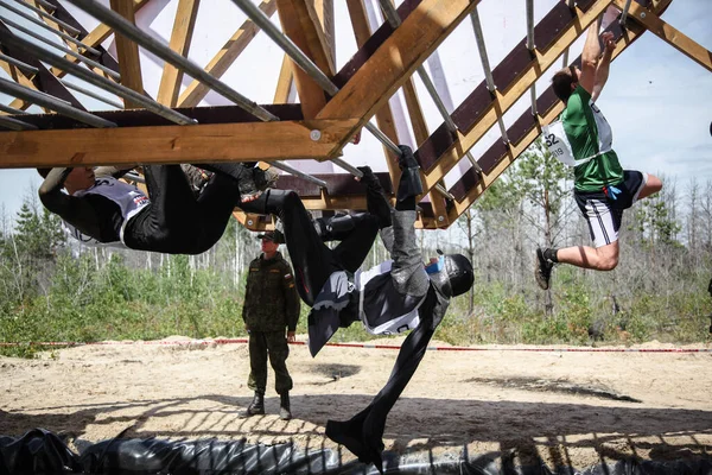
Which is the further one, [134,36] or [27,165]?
[27,165]

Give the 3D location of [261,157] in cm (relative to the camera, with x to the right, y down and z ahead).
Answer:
(-41, -35, 283)

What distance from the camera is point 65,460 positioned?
4.96m

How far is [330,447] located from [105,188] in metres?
2.75

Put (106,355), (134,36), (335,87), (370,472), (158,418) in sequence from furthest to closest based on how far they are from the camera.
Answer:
(106,355) → (158,418) → (370,472) → (335,87) → (134,36)

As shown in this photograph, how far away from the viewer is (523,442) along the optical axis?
4.95m

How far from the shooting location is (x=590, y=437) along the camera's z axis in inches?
201

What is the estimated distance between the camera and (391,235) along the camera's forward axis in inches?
152

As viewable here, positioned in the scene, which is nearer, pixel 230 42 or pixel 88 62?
pixel 88 62

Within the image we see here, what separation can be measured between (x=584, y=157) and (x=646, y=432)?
2.62 meters

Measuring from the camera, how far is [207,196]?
3430 mm

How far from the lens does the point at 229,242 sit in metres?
35.8

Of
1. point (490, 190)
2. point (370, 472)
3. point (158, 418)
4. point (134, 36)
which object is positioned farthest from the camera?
point (490, 190)

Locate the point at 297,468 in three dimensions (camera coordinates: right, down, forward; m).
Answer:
(-0.44, 1.75, 4.94)

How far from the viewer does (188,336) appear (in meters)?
13.5

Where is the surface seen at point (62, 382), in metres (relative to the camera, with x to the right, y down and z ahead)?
(-3.61, 1.78, 8.01)

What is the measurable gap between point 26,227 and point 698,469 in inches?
1277

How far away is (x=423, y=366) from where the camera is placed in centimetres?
958

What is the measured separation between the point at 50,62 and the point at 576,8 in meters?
3.31

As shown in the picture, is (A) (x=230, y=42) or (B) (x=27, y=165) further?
(A) (x=230, y=42)

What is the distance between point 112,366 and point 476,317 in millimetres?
7157

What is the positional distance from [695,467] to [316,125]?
349 cm

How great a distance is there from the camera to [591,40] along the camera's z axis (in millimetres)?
3869
